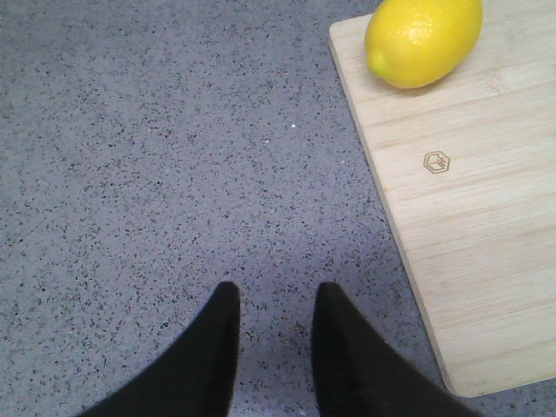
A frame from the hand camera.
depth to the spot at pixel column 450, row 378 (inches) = 9.3
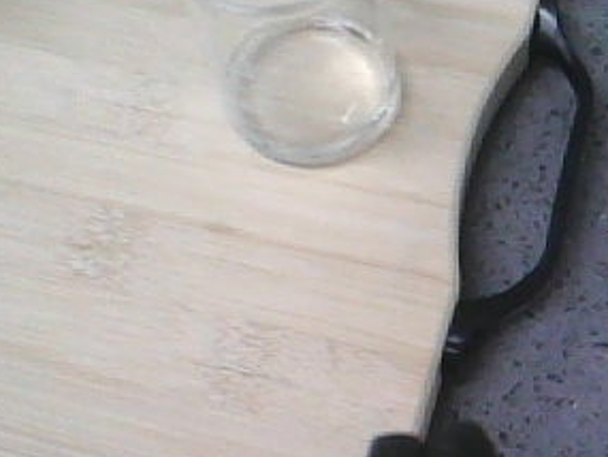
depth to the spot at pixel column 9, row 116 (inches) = 10.9
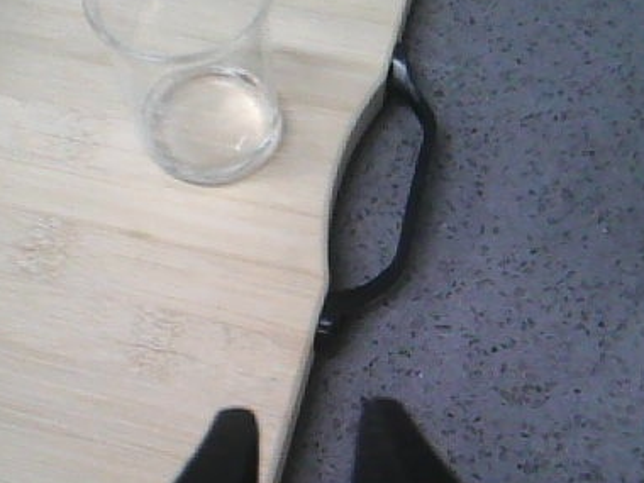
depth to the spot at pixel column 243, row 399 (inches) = 8.8
